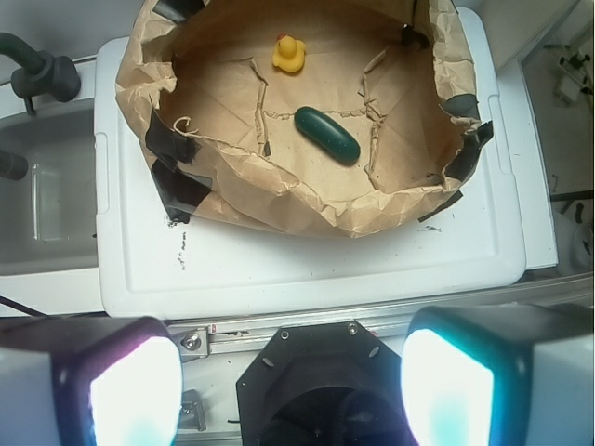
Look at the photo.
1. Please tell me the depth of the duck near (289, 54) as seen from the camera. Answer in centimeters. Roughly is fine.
approx. 28 centimeters
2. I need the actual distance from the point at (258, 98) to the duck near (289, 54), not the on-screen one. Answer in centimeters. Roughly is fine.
approx. 5 centimeters
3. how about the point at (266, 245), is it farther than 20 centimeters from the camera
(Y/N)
Y
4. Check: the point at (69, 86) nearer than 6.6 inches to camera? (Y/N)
N
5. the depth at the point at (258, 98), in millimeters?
approx. 294 millimeters
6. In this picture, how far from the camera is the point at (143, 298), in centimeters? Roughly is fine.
approx. 28 centimeters
